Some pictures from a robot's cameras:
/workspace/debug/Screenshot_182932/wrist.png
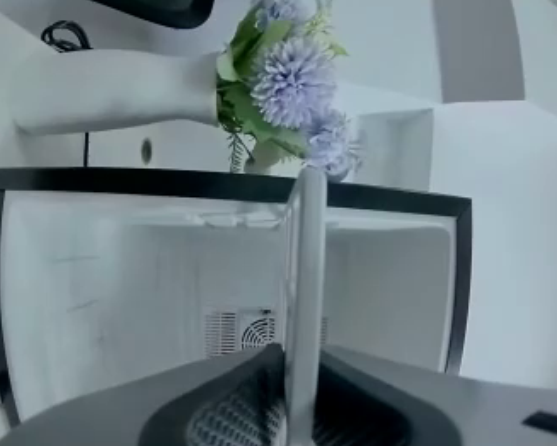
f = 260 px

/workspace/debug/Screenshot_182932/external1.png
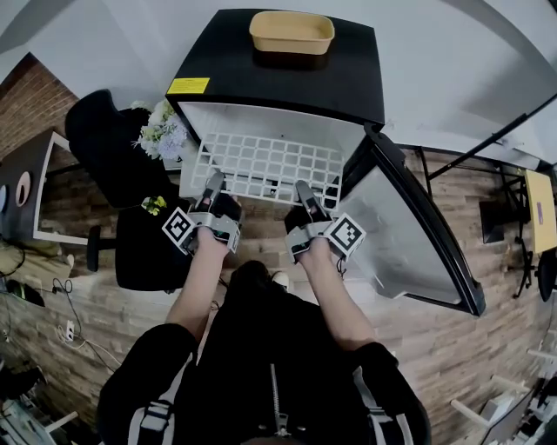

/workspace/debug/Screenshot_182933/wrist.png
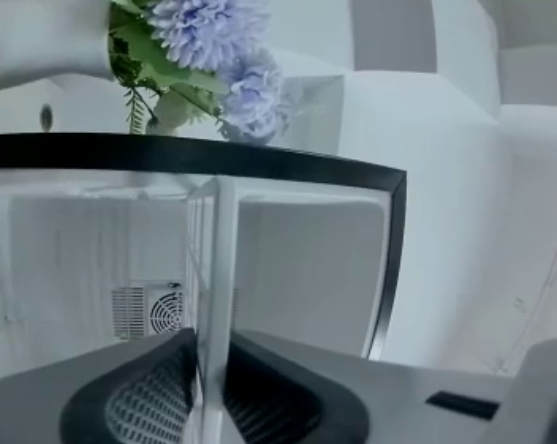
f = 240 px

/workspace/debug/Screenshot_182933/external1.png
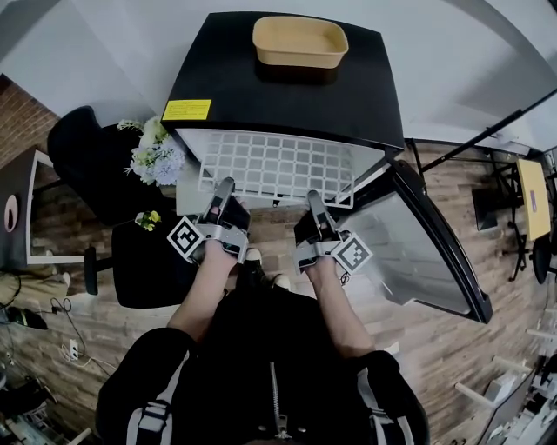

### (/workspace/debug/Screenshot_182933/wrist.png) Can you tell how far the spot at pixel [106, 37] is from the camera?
10.2 cm

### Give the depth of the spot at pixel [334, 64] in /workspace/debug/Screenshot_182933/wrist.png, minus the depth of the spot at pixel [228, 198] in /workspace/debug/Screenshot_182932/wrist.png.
32.9 cm

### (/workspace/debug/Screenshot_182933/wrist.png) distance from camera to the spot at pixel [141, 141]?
10.6 cm

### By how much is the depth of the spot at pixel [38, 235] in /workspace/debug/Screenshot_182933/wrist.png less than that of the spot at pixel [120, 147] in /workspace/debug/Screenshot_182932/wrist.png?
23.5 cm

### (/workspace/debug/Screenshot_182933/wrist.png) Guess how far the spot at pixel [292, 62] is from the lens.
50.3 cm

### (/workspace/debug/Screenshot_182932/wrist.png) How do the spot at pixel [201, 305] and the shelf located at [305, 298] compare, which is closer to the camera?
the shelf located at [305, 298]

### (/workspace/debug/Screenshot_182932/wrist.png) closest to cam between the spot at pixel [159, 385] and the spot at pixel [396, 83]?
the spot at pixel [159, 385]

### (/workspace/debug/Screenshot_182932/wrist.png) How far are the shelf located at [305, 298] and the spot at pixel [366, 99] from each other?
61.8 cm

